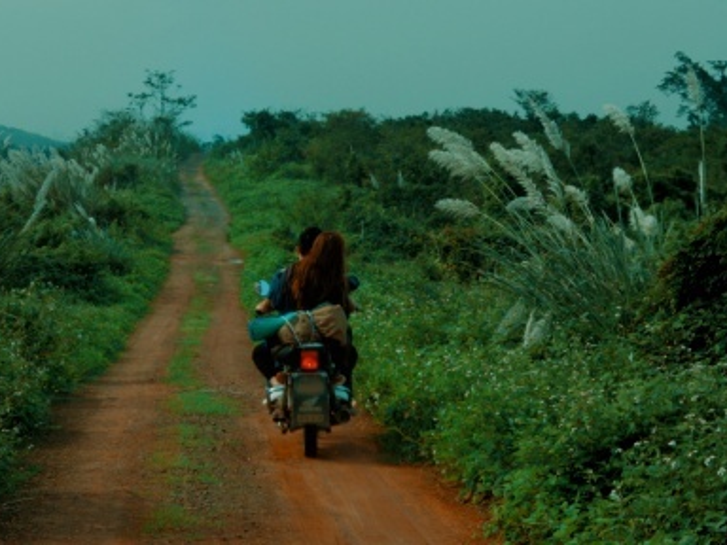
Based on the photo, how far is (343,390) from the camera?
1031 centimetres

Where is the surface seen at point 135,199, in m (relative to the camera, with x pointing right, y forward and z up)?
(-6.32, 39.34, 2.02)

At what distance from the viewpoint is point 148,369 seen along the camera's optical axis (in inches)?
591

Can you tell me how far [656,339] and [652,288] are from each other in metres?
0.70

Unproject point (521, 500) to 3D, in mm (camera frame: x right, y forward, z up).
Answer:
(861, 7658, -1243)

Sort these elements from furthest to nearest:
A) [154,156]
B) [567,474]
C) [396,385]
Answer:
[154,156]
[396,385]
[567,474]

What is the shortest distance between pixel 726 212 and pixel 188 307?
13325mm

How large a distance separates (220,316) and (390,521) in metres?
13.4

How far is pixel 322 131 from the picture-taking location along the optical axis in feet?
203

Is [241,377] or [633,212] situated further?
[241,377]

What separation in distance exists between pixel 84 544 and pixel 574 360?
153 inches

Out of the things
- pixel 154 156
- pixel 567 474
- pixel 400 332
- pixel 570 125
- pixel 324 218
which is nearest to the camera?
pixel 567 474

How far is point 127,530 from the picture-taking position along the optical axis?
299 inches

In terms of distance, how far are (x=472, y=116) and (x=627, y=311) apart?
4680 centimetres

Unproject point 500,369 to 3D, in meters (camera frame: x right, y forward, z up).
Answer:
(0.97, 9.94, -0.69)

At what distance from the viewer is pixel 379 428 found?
11088mm

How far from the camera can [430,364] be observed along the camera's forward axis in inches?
438

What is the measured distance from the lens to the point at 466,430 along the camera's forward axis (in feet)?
29.6

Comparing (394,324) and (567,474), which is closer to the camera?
(567,474)

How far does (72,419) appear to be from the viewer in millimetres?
11487

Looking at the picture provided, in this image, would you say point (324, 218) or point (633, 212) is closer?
point (633, 212)

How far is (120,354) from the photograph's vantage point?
16.4m

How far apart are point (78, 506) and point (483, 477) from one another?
7.81ft
